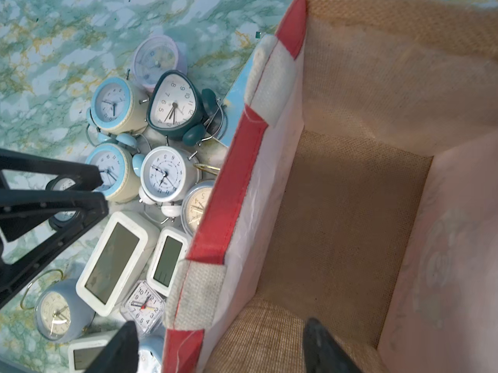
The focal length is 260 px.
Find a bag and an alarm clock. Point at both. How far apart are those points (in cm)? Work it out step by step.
Bag: pixel (385, 222), depth ≈ 32.8 cm
Alarm clock: pixel (117, 109), depth ≈ 40.2 cm
Offset across the image ≈ 39.6 cm
Depth offset = 40.2 - 32.8 = 7.4 cm
Straight-line distance = sqrt(offset across the image^2 + depth offset^2) = sqrt(39.6^2 + 7.4^2) = 40.3 cm
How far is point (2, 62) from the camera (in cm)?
53.9
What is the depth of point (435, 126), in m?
0.241
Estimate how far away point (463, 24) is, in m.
0.126
